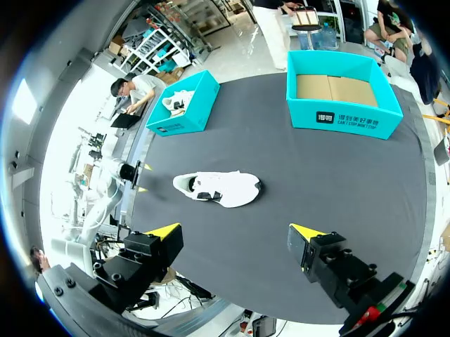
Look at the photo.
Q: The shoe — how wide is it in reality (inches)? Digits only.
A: 4.1
